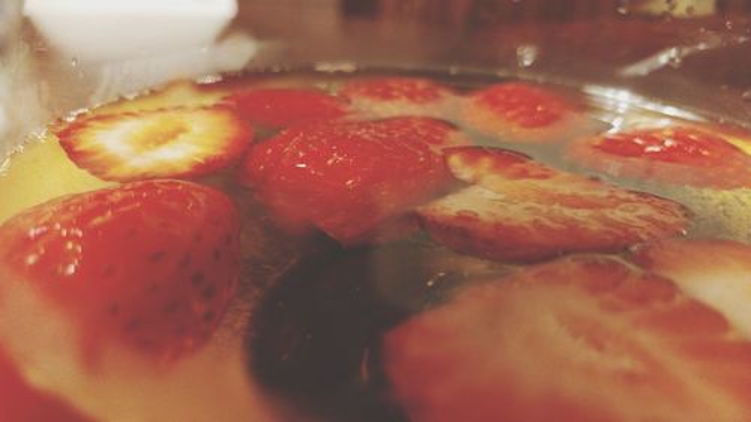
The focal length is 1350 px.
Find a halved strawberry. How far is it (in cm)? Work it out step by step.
Location: (541, 211)
Endpoints: (421, 207), (685, 223)
Span in pixels = √((685 − 421)² + (223 − 207)²) = 264 px
Actual span ≈ 3.5 cm
Depth = focal length × actual span / span in pixels = 1350 × 3.5 / 264 = 17.9 cm
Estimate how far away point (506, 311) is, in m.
0.154
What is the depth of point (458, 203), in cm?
17.9
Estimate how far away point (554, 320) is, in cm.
15.1
